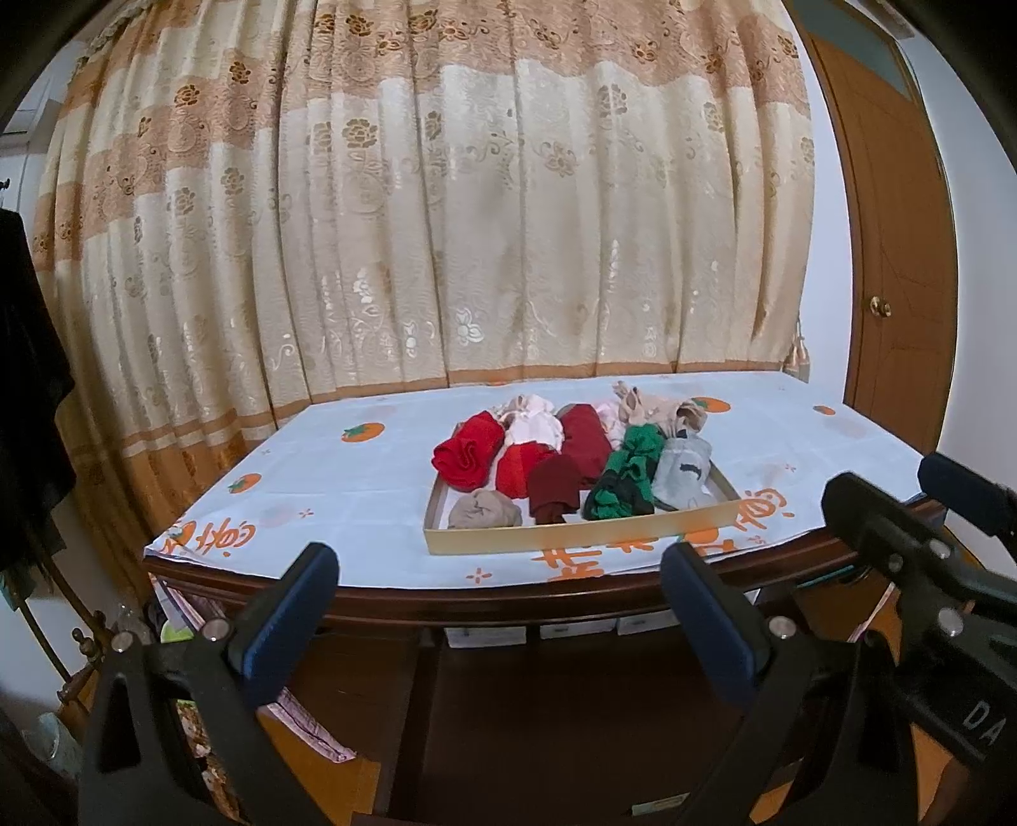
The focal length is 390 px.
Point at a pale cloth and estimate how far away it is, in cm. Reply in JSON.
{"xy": [482, 509], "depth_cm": 33.4}
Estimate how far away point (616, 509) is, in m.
0.348
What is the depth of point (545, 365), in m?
0.822
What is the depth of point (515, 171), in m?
0.640
